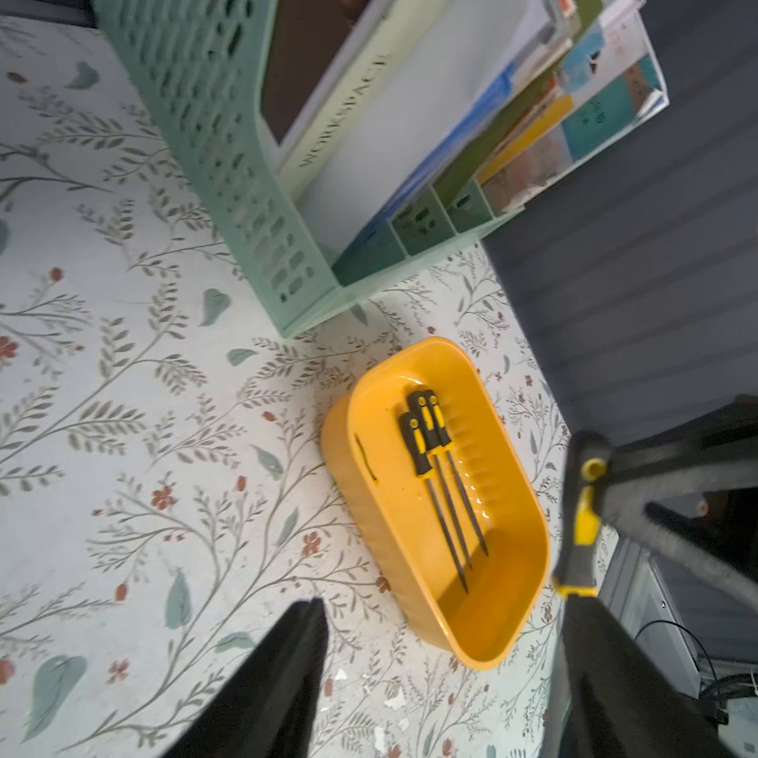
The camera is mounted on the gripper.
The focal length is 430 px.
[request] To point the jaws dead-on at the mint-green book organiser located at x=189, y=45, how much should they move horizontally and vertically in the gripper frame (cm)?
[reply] Left: 15.9 cm / up: 14.3 cm.
